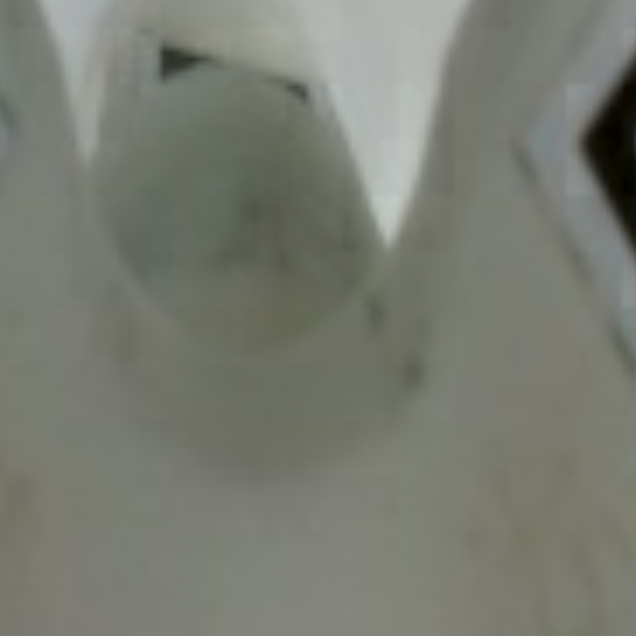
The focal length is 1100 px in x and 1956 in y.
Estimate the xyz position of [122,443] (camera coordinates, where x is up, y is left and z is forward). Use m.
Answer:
(-0.004, 0.012, 0.067)

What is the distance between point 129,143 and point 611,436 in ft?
0.216

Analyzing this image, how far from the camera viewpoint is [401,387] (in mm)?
69

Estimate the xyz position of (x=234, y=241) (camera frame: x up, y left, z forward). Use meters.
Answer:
(0.004, 0.007, 0.092)

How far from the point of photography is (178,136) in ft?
0.365

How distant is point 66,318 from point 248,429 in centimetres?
1.4

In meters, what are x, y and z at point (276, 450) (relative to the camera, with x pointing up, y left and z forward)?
(-0.005, 0.003, 0.071)

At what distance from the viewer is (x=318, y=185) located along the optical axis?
10.6cm

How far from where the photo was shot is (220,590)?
0.071 m

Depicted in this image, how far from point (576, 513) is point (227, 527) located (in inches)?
0.84

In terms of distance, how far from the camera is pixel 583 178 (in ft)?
0.211

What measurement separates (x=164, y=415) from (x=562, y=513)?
25 mm

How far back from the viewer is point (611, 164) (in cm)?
6.4

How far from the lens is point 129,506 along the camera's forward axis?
0.068 meters

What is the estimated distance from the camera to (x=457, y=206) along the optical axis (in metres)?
0.065

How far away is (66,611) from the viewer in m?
0.070
